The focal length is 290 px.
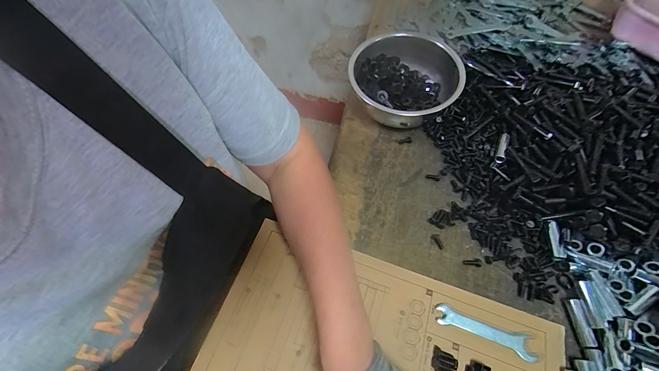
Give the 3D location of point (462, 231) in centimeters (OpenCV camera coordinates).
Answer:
(17.2, 6.0, 37.8)

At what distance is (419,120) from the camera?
431 mm

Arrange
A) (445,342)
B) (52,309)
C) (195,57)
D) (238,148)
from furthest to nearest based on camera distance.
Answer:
(445,342) → (238,148) → (195,57) → (52,309)

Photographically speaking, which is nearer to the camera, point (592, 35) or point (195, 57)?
point (195, 57)

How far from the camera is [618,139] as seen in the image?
35.6 cm

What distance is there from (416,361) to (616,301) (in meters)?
0.226

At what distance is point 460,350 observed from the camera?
31.4 cm

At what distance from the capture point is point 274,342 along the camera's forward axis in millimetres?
315

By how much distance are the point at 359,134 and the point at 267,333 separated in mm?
298

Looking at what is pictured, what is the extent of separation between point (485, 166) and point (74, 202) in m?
0.425

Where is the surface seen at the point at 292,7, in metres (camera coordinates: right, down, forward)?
(-0.103, -0.496, 0.811)

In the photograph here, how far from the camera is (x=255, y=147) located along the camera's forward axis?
0.274m

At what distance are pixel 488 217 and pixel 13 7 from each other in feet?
1.467

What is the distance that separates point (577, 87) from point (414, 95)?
0.205 m

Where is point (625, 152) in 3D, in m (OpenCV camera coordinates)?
(0.357, -0.040, 0.351)

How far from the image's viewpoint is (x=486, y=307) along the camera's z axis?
0.334m

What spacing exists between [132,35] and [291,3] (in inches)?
29.99

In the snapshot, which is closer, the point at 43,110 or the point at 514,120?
the point at 43,110

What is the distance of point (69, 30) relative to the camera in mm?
142

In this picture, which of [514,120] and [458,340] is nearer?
[458,340]

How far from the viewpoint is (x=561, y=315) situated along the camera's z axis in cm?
33.0

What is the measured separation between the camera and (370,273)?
0.354 metres

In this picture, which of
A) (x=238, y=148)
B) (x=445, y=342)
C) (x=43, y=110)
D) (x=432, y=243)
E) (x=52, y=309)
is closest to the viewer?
(x=43, y=110)
